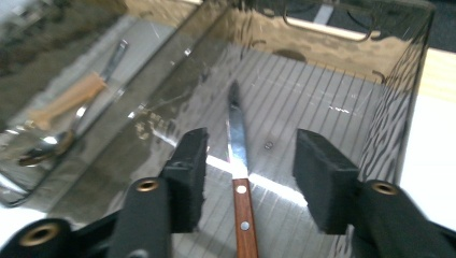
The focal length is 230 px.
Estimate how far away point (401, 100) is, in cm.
15.3
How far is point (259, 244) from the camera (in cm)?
17.4
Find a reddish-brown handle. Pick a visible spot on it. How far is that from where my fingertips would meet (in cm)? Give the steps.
Where the fingertips would meet: pixel (246, 142), depth ≈ 11.2 cm
Reddish-brown handle: pixel (245, 235), depth ≈ 16.7 cm
Forward = object depth - fingertip depth = 16.7 - 11.2 = 5.5 cm
Right of the fingertips ≈ 0.4 cm
Down from the fingertips ≈ 7.0 cm
Distance = √(forward² + right² + down²) = √(5.5² + 0.4² + 7.0²) = 8.9 cm
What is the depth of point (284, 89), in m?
0.242
